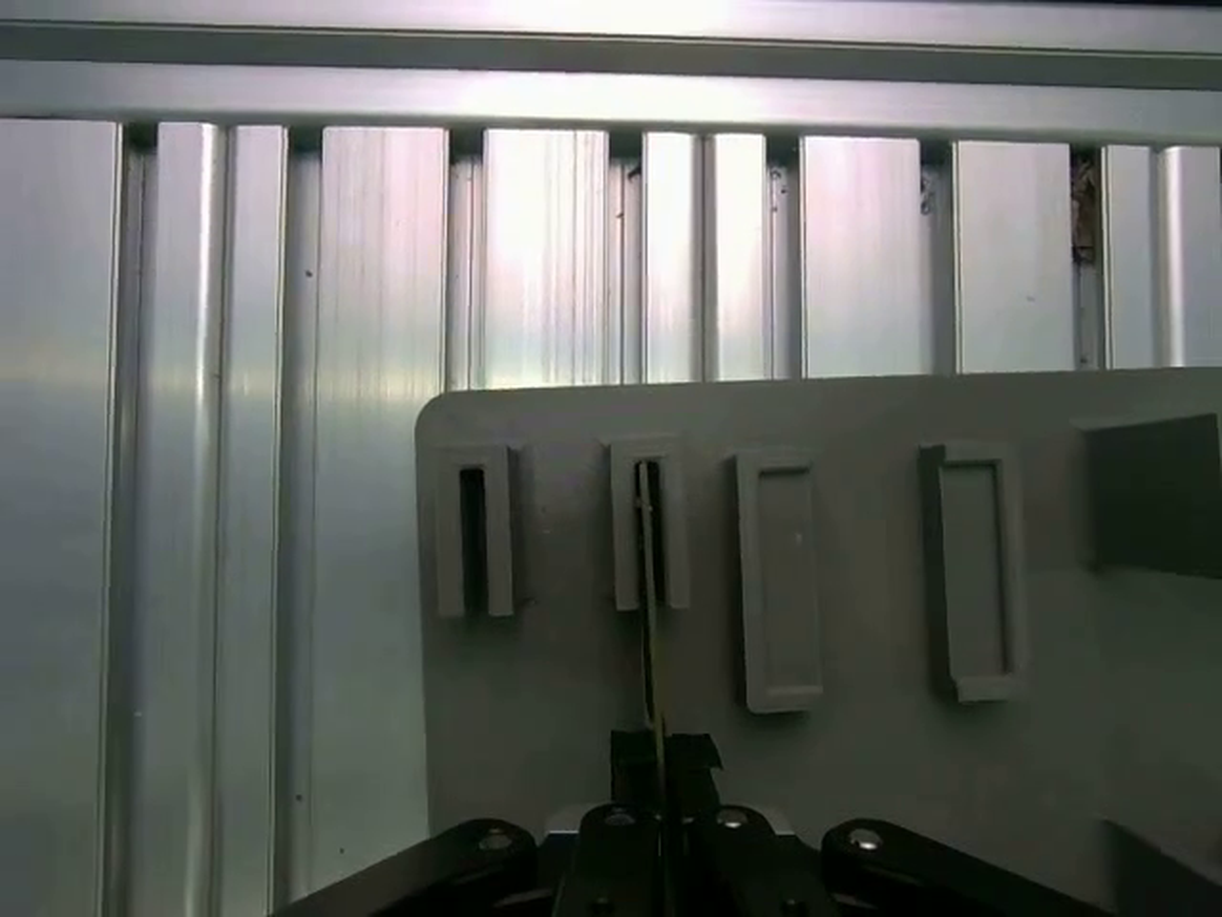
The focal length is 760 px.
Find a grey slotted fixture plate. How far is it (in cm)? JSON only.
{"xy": [969, 711], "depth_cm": 17.8}
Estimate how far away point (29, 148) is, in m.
0.184
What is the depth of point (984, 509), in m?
0.173
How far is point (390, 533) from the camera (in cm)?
18.3
